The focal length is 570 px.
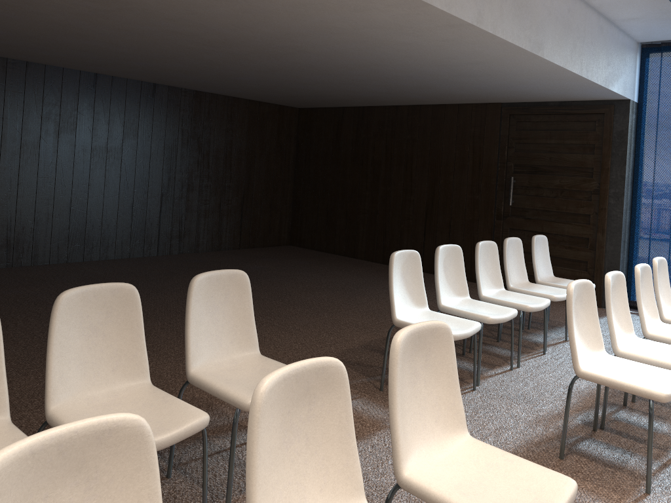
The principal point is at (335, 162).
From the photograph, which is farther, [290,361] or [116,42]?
[116,42]

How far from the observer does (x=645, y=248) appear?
6685 millimetres

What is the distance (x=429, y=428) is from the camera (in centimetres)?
206

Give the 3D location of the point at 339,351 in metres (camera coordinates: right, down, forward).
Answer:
(0.03, 1.48, 4.52)

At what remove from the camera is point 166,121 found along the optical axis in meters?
8.29

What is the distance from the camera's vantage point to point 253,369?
2739 millimetres

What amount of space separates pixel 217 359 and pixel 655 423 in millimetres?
2735

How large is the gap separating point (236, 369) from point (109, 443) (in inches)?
62.9

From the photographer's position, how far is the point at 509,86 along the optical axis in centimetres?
634

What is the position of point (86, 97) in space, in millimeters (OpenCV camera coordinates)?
(-3215, -838, 7406)

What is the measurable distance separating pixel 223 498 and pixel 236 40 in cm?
349

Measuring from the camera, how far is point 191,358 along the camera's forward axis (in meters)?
2.61

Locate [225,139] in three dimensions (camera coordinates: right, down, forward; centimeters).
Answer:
(-174, -36, 909)

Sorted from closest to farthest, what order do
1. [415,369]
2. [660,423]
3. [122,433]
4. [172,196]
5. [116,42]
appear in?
[122,433] → [415,369] → [660,423] → [116,42] → [172,196]

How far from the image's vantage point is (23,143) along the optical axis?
22.5ft

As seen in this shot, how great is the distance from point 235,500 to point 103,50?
460 centimetres

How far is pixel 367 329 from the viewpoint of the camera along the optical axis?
204 inches

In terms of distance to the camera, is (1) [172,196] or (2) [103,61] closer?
(2) [103,61]

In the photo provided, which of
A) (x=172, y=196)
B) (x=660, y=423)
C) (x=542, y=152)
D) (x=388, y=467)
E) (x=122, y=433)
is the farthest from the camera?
(x=172, y=196)

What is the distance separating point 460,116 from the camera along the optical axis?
26.6 feet

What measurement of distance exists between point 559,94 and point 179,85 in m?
5.06

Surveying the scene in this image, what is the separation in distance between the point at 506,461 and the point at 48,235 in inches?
260

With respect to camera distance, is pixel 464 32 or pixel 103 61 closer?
pixel 464 32
